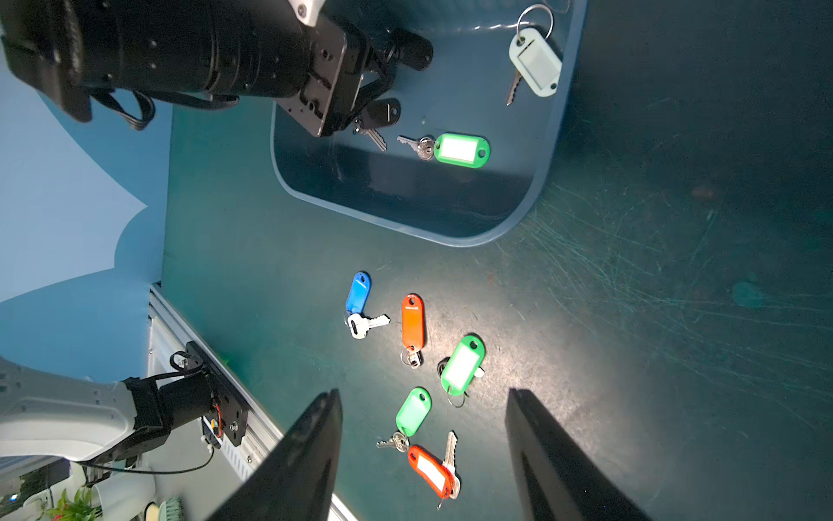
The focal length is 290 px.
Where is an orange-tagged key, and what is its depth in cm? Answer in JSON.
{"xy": [412, 302], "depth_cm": 27.1}
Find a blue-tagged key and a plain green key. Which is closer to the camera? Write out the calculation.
Blue-tagged key: pixel (360, 290), depth ~ 30.2 cm
Plain green key: pixel (414, 409), depth ~ 27.2 cm
Compare the depths: 27.2 < 30.2
Answer: plain green key
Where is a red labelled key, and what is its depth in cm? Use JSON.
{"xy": [423, 462], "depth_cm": 26.8}
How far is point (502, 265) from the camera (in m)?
0.226
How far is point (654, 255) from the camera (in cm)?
17.7
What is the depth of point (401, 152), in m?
0.271
